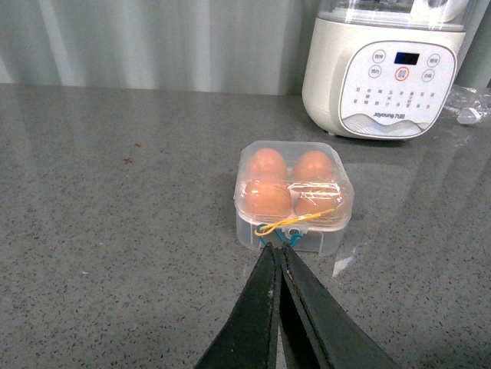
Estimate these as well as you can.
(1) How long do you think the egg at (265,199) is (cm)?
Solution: 3.9 centimetres.
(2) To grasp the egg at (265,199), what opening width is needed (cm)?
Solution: 2.8 centimetres.
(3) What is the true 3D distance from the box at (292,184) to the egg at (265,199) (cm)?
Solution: 2.8 centimetres.
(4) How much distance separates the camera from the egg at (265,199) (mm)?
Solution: 246 millimetres.
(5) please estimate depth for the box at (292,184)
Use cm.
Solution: 25.5 centimetres.
